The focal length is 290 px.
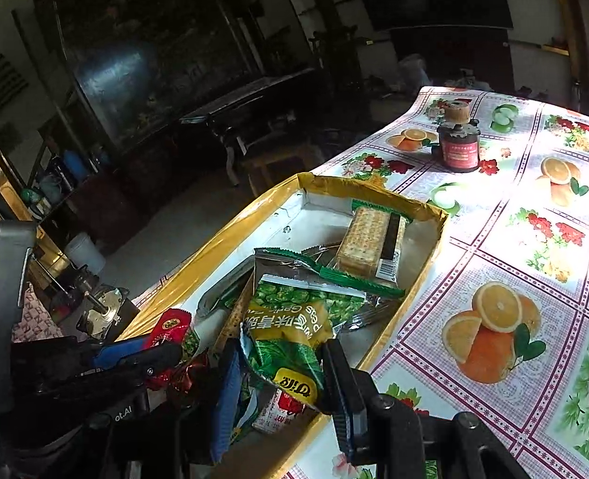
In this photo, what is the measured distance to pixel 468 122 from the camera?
0.32 metres

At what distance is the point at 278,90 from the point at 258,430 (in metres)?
1.81

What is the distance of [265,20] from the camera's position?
8.720ft

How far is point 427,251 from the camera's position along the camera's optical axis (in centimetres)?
25.0

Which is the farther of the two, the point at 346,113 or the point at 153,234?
the point at 153,234

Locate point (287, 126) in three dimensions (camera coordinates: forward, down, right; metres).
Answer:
(1.802, -0.739, -0.041)

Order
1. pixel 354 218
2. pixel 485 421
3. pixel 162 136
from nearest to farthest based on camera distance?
1. pixel 485 421
2. pixel 354 218
3. pixel 162 136

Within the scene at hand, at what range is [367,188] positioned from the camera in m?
0.29

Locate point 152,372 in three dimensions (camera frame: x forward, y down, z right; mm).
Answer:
(142, 76, -84)

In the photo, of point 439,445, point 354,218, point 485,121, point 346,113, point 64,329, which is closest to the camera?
point 439,445

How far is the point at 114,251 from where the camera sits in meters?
2.38

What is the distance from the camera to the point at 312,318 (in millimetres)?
112

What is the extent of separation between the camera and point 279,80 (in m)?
1.69

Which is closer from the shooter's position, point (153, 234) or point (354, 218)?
point (354, 218)

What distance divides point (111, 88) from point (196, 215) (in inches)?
63.08

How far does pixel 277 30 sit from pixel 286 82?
5.709 feet

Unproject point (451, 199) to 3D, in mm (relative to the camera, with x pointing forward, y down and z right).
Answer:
(299, -50, 180)

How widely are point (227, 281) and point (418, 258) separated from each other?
179 millimetres

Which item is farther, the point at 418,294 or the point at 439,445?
the point at 418,294

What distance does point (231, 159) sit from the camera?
228.4 cm

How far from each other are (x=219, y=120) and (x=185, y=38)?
72.56 inches

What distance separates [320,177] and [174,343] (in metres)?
0.23

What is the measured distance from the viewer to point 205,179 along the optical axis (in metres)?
2.79
